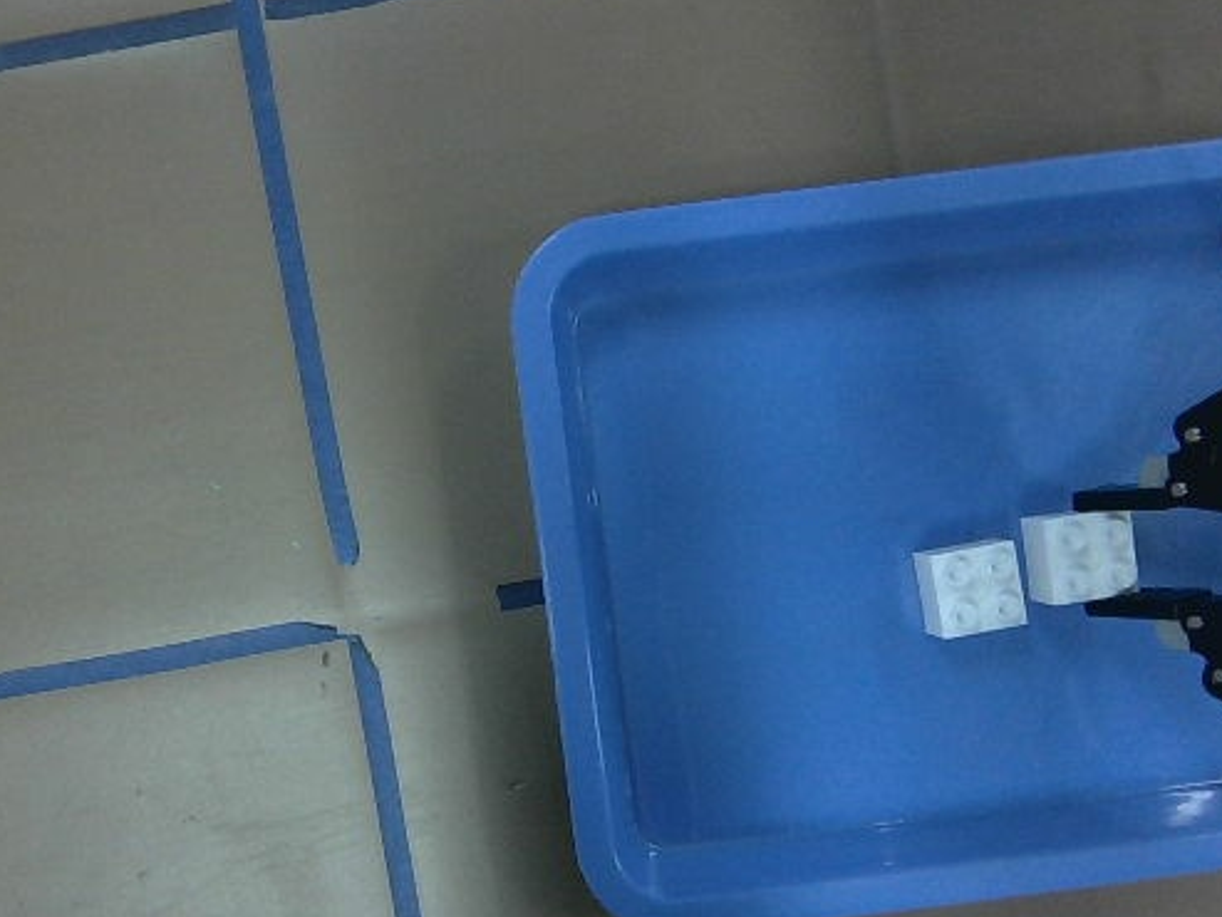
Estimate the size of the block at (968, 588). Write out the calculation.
Actual size ≈ 3.7 cm
Edge pixels: (920, 598), (1020, 579)
Size in the image = √((1020 − 920)² + (598 − 579)²) = 102 px
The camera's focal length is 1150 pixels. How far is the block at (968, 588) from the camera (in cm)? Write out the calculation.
Distance = focal length × actual size ÷ size in the image = 1150 × 3.7 ÷ 102 = 41.7 cm
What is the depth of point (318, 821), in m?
0.453
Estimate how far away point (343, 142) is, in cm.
44.4
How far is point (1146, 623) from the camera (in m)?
0.449
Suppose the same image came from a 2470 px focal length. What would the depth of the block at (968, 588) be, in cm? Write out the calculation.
Distance = focal length × actual size ÷ size in the image = 2470 × 3.7 ÷ 102 = 89.6 cm
